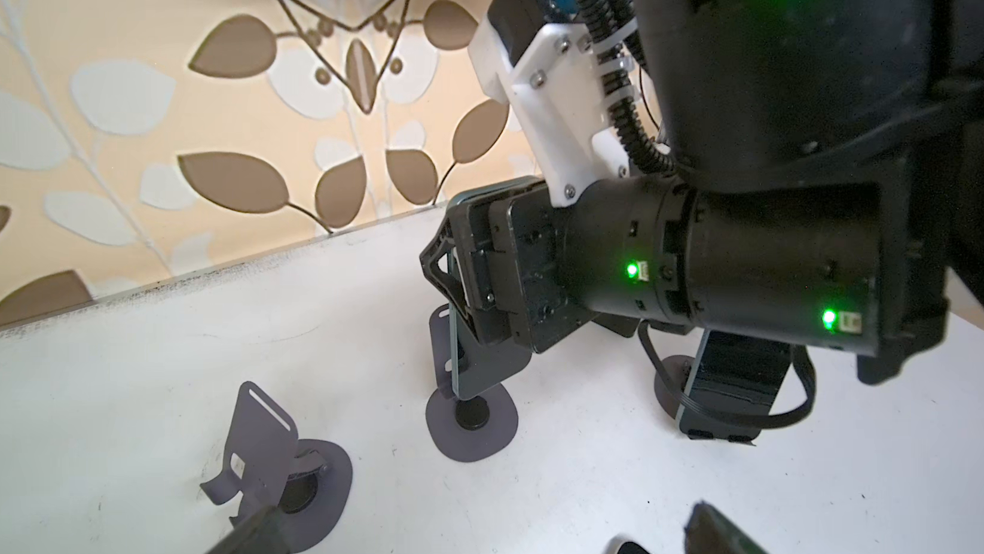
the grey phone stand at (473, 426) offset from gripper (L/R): Left: 1.2 cm
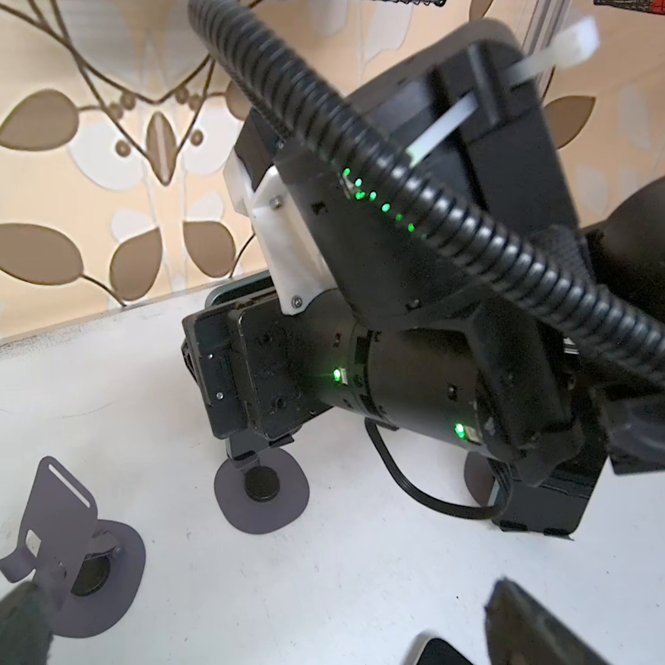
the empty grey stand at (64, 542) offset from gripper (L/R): Left: 12.8 cm
